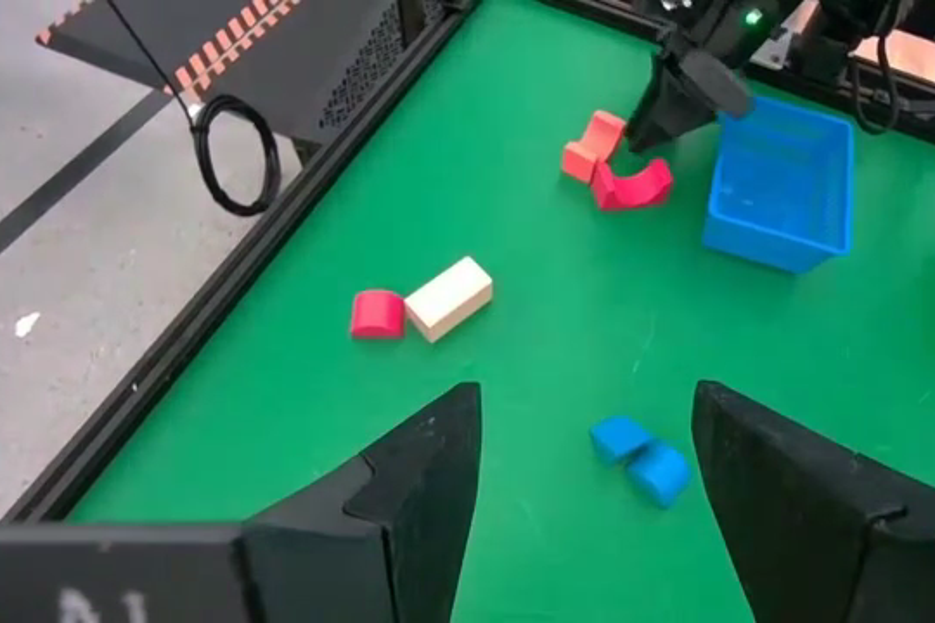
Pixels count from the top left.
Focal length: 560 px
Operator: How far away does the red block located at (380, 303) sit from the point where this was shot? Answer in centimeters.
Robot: 40.7 centimeters
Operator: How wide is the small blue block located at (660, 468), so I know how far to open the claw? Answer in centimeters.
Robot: 3.4 centimeters
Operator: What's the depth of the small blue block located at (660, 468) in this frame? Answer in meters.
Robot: 0.372 meters
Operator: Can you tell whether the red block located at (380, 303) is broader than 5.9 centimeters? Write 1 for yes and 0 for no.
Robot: 0
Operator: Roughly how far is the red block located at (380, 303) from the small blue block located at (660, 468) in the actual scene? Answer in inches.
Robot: 9.0 inches
